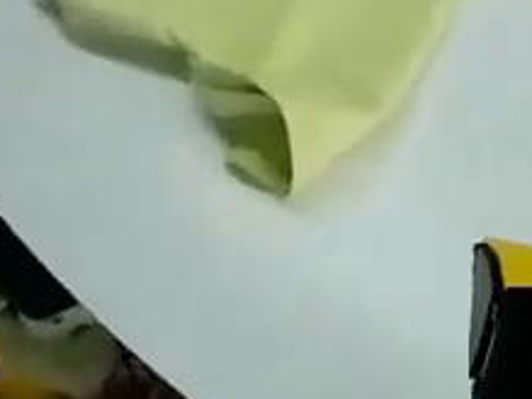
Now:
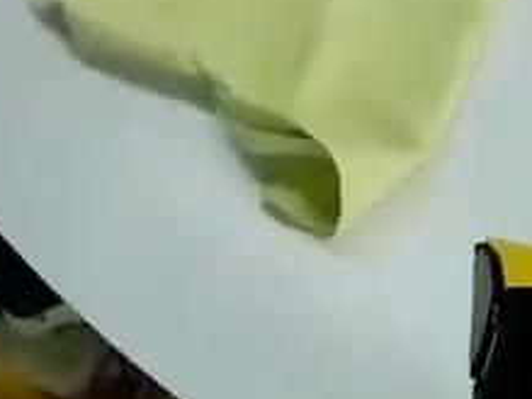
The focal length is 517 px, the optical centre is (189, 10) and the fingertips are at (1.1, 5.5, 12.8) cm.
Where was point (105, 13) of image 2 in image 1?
out of view
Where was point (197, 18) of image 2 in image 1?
out of view
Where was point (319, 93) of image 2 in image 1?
[286, 63]
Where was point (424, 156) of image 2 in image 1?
[386, 114]
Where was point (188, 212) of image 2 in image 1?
[156, 174]
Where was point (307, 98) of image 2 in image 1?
[274, 66]
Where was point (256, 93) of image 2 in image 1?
[224, 59]
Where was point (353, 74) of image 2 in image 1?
[321, 45]
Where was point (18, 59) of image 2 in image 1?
[15, 43]
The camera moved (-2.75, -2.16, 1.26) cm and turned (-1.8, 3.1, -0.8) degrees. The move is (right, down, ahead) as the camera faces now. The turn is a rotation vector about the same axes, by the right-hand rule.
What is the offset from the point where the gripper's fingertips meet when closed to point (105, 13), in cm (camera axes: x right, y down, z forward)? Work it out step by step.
Match in image 1: out of view, so can't triangulate
Estimated depth ~ 29.8 cm
Right of the camera = (x - centre x) * depth / focal length = (105 - 189) * 29.8 / 517 = -4.8 cm
Down from the camera = (y - centre y) * depth / focal length = (13 - 10) * 29.8 / 517 = 0.2 cm
Offset = (right, down, depth) - fingertips = (-4.8, 0.2, 29.8) - (1.1, 5.5, 12.8) = (-5.9, -5.3, 17.0) cm
Between the fingers? no
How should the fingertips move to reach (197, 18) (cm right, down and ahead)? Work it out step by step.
Match in image 1: out of view, so can't triangulate
Estimated depth ~ 29.7 cm
Right of the camera = (x - centre x) * depth / focal length = (197 - 189) * 29.7 / 517 = 0.5 cm
Down from the camera = (y - centre y) * depth / focal length = (18 - 10) * 29.7 / 517 = 0.5 cm
Offset = (right, down, depth) - fingertips = (0.5, 0.5, 29.7) - (1.1, 5.5, 12.8) = (-0.6, -5.0, 16.9) cm
Between the fingers? no
